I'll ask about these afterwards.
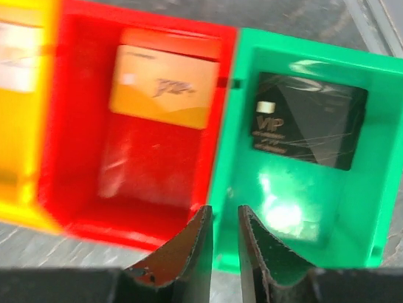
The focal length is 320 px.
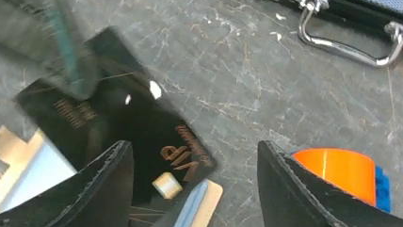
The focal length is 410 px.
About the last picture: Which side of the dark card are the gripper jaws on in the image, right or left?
Right

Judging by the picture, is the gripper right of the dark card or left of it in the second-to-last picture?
Left

